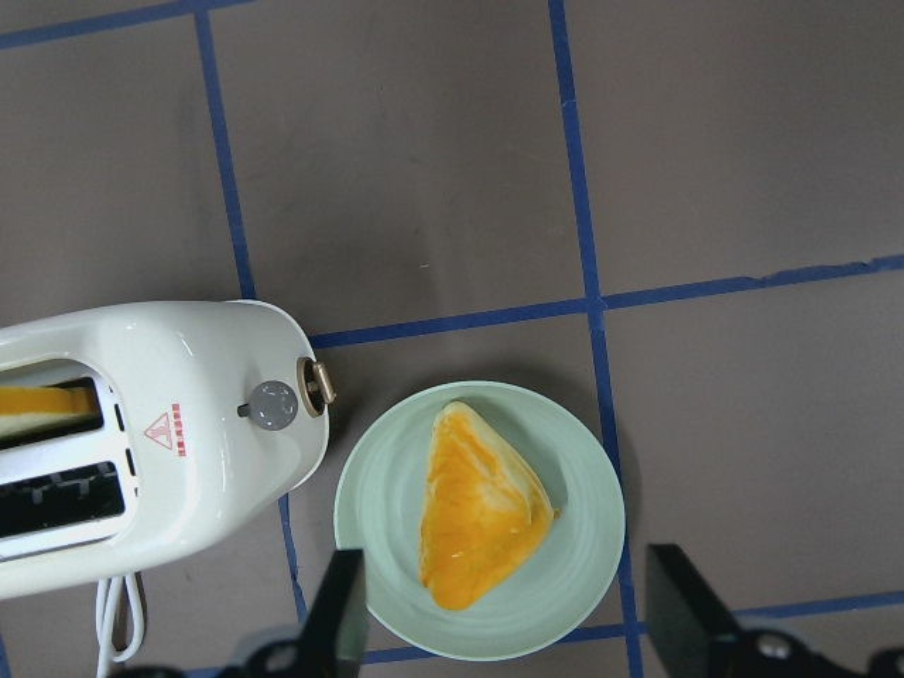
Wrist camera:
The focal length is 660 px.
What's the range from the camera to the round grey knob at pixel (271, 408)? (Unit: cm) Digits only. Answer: 32.1
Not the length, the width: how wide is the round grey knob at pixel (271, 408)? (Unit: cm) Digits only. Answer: 2.4
